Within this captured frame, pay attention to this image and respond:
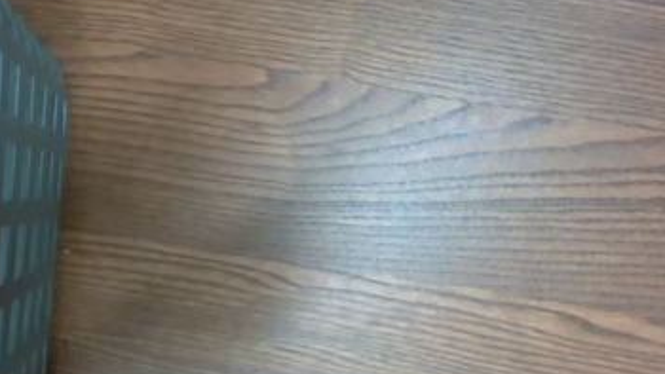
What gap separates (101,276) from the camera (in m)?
0.397

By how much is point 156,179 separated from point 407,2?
0.203 metres

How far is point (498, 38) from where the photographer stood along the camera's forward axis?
1.401 ft

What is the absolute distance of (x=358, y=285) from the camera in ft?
1.355

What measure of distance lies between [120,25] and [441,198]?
0.794 ft

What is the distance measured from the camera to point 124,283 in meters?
0.398

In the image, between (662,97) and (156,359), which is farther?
(662,97)

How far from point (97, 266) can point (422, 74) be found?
25.1 cm

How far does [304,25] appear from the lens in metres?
0.415

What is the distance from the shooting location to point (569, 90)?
430 millimetres

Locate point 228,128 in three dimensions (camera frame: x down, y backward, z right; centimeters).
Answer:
(-3.9, -40.8, -7.0)

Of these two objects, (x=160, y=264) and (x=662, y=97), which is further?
(x=662, y=97)

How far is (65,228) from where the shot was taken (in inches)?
15.56

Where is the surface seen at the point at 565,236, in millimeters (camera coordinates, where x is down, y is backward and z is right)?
(33, -427, 152)

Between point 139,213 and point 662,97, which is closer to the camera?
point 139,213

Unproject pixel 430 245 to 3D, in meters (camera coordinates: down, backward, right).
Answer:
(0.040, -0.419, 0.063)

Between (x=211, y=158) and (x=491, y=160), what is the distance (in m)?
0.185

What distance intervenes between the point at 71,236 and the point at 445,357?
26.4 cm

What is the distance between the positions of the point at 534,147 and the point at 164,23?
0.258 meters

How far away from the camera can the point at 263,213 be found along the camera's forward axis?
0.408 m

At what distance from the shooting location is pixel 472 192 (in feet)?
1.386
